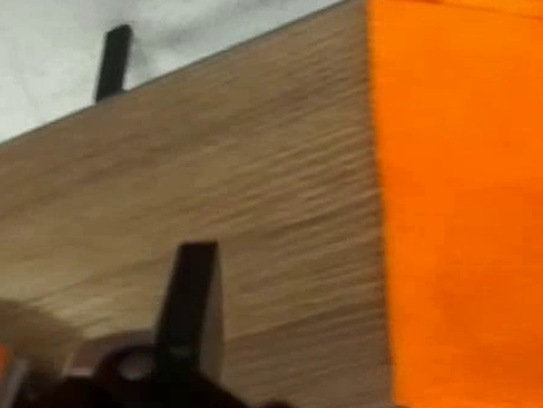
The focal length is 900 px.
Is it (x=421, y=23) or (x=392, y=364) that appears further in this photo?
(x=392, y=364)

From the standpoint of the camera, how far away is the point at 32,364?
39.8 centimetres

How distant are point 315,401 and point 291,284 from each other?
52 millimetres

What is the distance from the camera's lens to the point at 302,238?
34.7 cm

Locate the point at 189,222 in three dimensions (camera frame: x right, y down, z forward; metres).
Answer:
(-0.032, 0.007, 0.358)

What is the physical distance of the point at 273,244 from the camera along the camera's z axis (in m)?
0.351

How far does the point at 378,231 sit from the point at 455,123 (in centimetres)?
5.3

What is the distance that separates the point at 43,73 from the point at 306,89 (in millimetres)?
913

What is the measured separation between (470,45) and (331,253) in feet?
0.318

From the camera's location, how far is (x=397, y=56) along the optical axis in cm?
31.0

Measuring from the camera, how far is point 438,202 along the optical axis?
1.055 feet

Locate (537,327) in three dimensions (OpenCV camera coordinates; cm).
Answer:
(9.7, 4.5, 32.4)

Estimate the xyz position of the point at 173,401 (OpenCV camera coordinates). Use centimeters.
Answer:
(-1.2, 2.4, 10.9)

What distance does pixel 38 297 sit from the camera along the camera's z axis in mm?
387

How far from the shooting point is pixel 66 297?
1.258 feet

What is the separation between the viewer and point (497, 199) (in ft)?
1.036

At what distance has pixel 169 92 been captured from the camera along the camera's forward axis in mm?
344

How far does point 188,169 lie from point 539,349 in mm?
149

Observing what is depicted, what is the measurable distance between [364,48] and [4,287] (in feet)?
0.616
